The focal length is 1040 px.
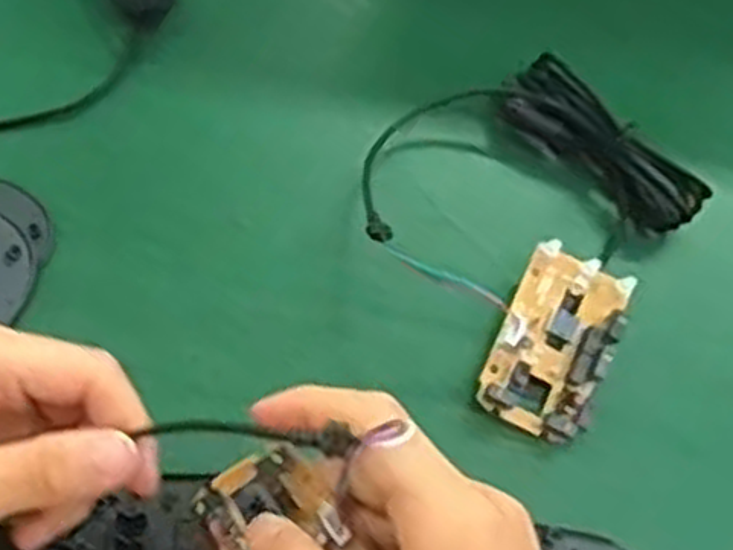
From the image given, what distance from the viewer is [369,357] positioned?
1.551 feet

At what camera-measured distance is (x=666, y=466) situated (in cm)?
47.3

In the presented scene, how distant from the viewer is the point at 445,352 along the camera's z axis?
1.551 ft

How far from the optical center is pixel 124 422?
1.044 feet

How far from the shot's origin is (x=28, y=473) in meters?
0.300

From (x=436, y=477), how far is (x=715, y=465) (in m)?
0.210

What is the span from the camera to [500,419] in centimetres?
45.9

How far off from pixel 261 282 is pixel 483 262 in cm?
10.1

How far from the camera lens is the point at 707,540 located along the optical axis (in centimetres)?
46.5

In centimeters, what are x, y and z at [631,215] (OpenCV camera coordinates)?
(11.2, -2.4, 51.8)

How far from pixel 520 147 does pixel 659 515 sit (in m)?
0.178

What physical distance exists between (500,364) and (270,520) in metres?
0.158

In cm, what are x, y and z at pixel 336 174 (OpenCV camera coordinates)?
(-1.7, -4.6, 49.8)

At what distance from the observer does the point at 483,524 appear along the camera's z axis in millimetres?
307

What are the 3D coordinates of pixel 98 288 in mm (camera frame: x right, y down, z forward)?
(-122, 6, 461)

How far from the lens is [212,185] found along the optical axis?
487 millimetres
